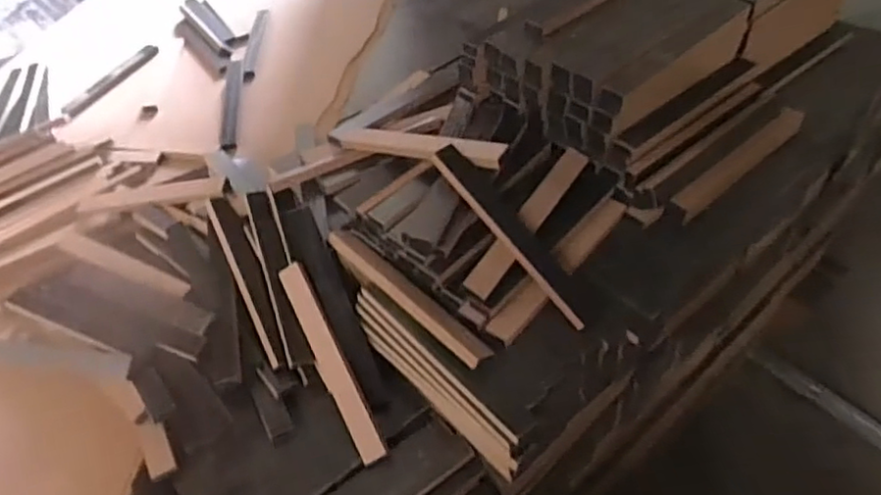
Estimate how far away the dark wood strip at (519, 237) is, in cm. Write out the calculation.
Edges: (441, 148), (588, 324)
Actual size ≈ 17.9 cm
Size in the image = √((588 - 441)² + (324 - 148)²) = 229 px
Focal length ≈ 650 px
Depth = focal length × actual size / size in the image = 650 × 17.9 / 229 = 50.8 cm
